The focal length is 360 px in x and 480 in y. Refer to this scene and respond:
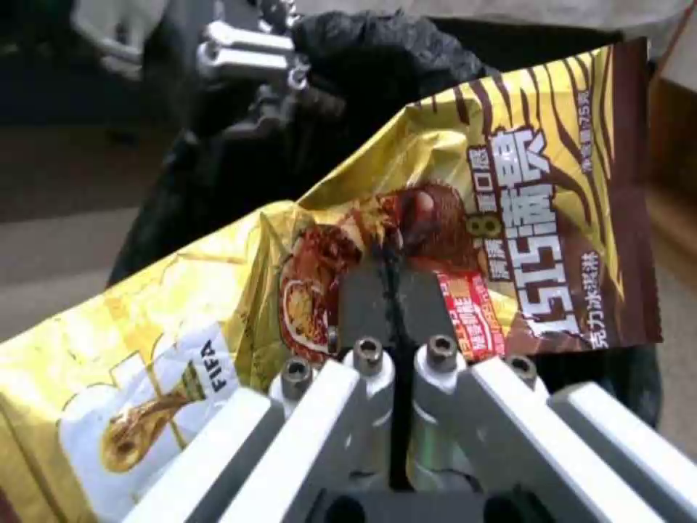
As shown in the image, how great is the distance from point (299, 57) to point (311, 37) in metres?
0.01

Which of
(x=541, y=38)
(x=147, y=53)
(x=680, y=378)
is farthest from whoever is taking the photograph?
(x=541, y=38)

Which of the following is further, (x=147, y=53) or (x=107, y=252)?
(x=107, y=252)

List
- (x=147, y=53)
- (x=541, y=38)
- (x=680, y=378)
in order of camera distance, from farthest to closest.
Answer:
(x=541, y=38) > (x=680, y=378) > (x=147, y=53)

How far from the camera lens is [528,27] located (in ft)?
2.39

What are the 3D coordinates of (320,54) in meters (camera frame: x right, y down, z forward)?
(-0.016, -0.086, 0.193)

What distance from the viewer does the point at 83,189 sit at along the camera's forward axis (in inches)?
29.29

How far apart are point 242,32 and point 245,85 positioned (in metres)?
0.02

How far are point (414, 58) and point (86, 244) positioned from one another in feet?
2.27

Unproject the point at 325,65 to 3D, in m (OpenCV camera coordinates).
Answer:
(-0.013, -0.082, 0.196)

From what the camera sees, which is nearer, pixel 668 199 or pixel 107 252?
pixel 107 252

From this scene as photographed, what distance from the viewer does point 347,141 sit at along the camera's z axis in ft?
0.72

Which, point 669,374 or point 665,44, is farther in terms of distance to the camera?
point 665,44

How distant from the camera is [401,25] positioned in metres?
0.19

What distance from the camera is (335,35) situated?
0.19 m

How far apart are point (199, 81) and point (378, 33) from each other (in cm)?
9.3

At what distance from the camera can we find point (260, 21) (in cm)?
19.0

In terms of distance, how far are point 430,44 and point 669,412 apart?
0.66 metres

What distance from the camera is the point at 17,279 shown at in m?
0.57

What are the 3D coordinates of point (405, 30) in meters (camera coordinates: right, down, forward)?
(0.030, -0.092, 0.186)

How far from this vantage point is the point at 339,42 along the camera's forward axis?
18.9 centimetres

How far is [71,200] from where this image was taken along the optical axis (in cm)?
71.7
